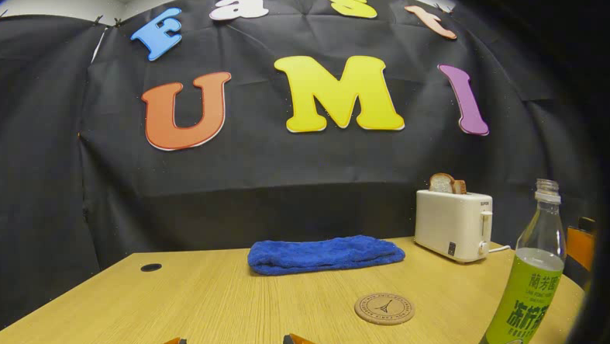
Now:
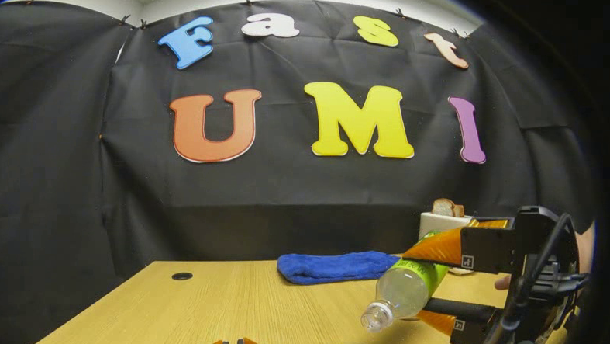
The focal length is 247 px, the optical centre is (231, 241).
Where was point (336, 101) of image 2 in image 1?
[309, 74]
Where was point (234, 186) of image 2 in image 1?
[206, 172]
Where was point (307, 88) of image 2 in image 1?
[277, 63]
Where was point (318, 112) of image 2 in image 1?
[290, 87]
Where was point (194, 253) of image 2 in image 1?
[175, 243]
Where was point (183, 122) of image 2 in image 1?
[154, 112]
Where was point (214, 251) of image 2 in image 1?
[191, 241]
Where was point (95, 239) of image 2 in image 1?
[80, 234]
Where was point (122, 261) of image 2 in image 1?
[105, 255]
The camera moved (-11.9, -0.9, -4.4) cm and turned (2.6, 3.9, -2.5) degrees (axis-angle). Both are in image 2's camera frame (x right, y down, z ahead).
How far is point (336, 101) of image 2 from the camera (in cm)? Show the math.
Same point in image 1: (309, 74)
Lens distortion: too large to triangulate
Depth by eye ≈ 62.6 cm
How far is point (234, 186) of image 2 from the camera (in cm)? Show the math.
Same point in image 1: (206, 172)
Lens distortion: too large to triangulate
Depth by eye ≈ 73.6 cm
